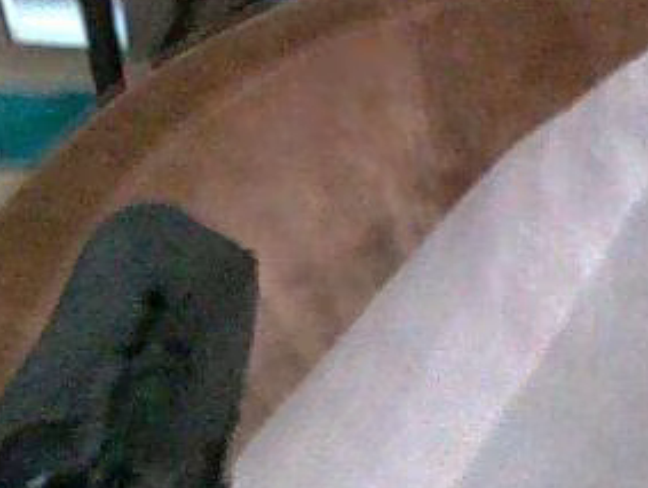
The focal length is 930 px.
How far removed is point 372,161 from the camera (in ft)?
1.645

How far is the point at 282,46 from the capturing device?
516 mm

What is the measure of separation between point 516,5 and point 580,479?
1.011 ft

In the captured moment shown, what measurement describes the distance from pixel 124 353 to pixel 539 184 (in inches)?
10.48

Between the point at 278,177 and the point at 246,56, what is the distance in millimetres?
78

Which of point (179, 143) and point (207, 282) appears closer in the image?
point (207, 282)

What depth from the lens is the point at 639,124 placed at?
0.302 metres

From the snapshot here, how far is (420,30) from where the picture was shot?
0.515m

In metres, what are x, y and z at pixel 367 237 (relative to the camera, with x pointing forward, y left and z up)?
(0.502, -0.025, 0.003)

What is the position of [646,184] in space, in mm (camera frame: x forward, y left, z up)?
(295, -107, 19)

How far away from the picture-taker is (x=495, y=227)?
32.4 centimetres

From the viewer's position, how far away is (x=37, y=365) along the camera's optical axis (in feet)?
0.238

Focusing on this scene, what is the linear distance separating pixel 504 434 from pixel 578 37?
290mm

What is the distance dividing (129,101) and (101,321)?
17.91 inches

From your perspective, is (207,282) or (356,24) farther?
(356,24)

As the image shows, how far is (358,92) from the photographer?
0.505 m

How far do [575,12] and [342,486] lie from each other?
0.321m

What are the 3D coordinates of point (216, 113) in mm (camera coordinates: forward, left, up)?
(491, 56, 69)

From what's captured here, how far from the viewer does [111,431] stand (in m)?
0.067

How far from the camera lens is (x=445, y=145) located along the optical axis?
50.5cm
